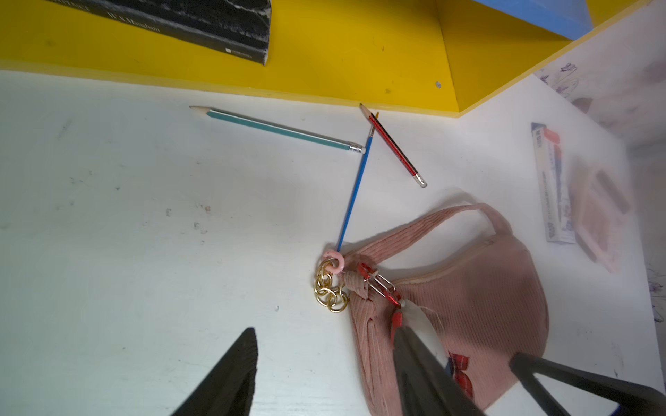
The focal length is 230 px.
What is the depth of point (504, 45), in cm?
26.2
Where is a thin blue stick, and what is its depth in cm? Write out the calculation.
Pixel: (364, 159)
Opposite edges: (338, 251), (373, 127)
Span in the image = √((373 − 338)² + (251 − 127)²) = 129 px
Real span ≈ 13.8 cm
Depth = focal length × real span ÷ span in the image = 230 × 13.8 ÷ 129 = 24.6 cm
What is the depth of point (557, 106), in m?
0.461
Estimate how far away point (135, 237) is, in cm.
17.2
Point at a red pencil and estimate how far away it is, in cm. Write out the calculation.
Pixel: (371, 117)
Opposite edges: (360, 104), (425, 186)
Span in the image = √((425 − 360)² + (186 − 104)²) = 105 px
Real span ≈ 11.9 cm
Depth = focal length × real span ÷ span in the image = 230 × 11.9 ÷ 105 = 26.1 cm
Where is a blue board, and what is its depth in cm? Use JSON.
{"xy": [563, 16], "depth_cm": 18.7}
